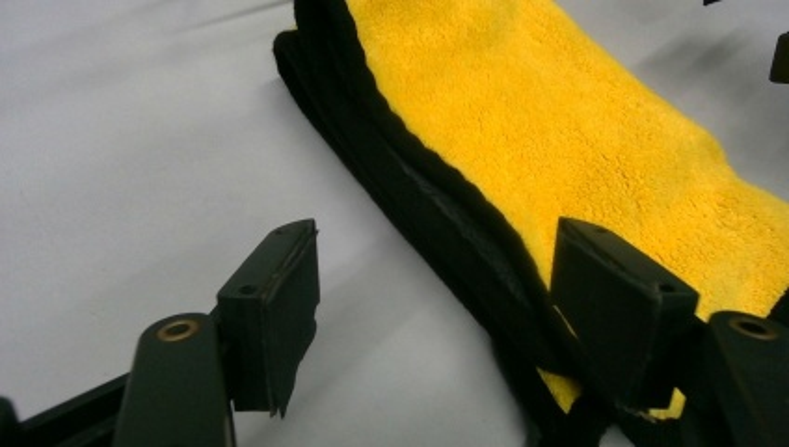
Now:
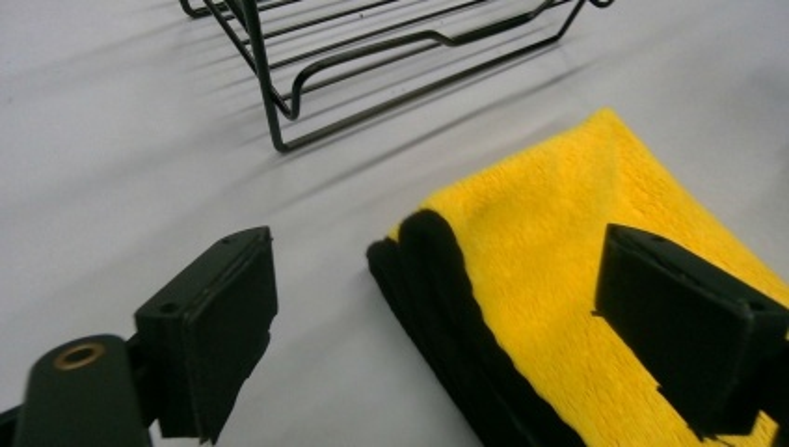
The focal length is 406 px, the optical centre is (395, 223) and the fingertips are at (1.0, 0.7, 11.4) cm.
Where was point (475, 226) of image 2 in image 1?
[374, 17]
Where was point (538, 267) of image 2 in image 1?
[437, 66]
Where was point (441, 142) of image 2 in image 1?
out of view
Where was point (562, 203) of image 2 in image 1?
[461, 17]
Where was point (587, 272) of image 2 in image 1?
[484, 78]
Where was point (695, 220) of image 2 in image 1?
[586, 49]
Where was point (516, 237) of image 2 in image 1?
[415, 39]
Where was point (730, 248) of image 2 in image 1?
[615, 72]
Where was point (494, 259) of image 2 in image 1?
[393, 53]
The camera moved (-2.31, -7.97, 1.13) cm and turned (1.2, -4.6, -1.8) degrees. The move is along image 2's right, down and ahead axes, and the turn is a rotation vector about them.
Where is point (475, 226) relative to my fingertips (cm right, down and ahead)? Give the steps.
In image 1: (374, 17)
Lens distortion: small
With the camera's turn undone = (374, 17) rotated by (-1.2, 4.6, 1.8) degrees = (413, 28)
Disparity in y = 28 - 226 = -198 px
Pixels from centre = 28 - 223 = -195 px
Depth = (focal length × move down - pixels from centre × move ahead) / disparity = (406 × (-7.97) - (-195) × 1.13) / (-198) = (-3235.82 - (-220.35)) / (-198) = -3015.47 / (-198) = 15.2 cm
Right of the camera = (x - centre x) × depth / focal length = (475 - 395) × 15.2 / 406 = 3.0 cm
Down from the camera = (y - centre y) × depth / focal length = (226 - 223) × 15.2 / 406 = 0.1 cm
From the fingertips = (right, down, depth) - fingertips = (3.0, 0.1, 15.2) - (1.0, 0.7, 11.4) = (2.0, -0.6, 3.8) cm
Is that point where the fingertips would close? no
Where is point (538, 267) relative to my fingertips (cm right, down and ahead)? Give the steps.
In image 1: (437, 66)
Lens distortion: small
With the camera's turn undone = (437, 66) rotated by (-1.2, 4.6, 1.8) degrees = (475, 76)
Disparity in y = 76 - 267 = -191 px
Pixels from centre = 76 - 223 = -147 px
Depth = (focal length × move down - pixels from centre × move ahead) / disparity = (406 × (-7.97) - (-147) × 1.13) / (-191) = (-3235.82 - (-166.11)) / (-191) = -3069.71 / (-191) = 16.1 cm
Right of the camera = (x - centre x) × depth / focal length = (538 - 395) × 16.1 / 406 = 5.7 cm
Down from the camera = (y - centre y) × depth / focal length = (267 - 223) × 16.1 / 406 = 1.7 cm
From the fingertips = (right, down, depth) - fingertips = (5.7, 1.7, 16.1) - (1.0, 0.7, 11.4) = (4.7, 1.0, 4.7) cm
Is that point where the fingertips would close? no
